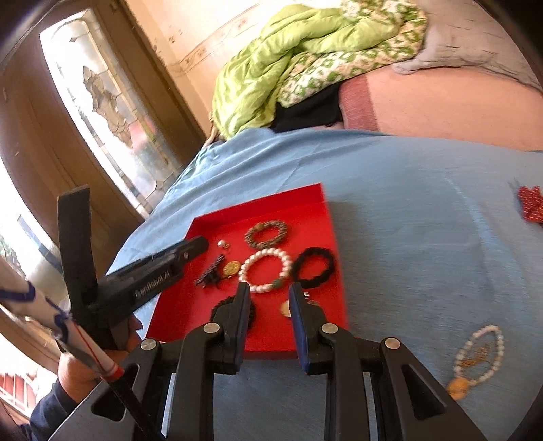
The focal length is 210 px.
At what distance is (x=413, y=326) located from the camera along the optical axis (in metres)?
0.145

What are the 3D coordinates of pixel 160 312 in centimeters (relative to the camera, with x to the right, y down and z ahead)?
(-14.8, 10.8, 24.4)

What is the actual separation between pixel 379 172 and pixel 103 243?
1.075 m

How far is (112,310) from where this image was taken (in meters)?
0.103

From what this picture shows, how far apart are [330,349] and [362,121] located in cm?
57.8

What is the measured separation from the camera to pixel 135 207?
2.896ft

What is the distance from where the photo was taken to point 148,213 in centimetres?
94.8

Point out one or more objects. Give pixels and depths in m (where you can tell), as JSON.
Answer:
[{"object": "pearl bracelet", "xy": [266, 270]}, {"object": "dark leaf clip", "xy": [210, 273], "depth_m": 0.282}, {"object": "black scrunchie", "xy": [251, 314]}, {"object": "pale tag", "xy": [286, 308]}, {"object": "patterned bracelet", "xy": [266, 234]}, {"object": "blue bed cover", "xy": [424, 204], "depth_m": 0.234}]

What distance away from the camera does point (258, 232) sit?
0.325 metres

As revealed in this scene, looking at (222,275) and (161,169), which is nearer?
(222,275)

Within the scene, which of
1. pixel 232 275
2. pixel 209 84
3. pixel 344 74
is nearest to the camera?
pixel 232 275

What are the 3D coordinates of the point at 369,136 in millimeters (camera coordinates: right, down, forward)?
(259, -248, 444)

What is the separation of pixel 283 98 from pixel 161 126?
0.728 meters

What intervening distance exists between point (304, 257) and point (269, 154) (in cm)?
34.8

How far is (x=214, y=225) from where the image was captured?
14.92 inches

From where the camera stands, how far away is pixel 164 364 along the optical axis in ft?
0.200

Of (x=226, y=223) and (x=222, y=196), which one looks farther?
(x=222, y=196)

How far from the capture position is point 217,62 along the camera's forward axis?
0.780 metres
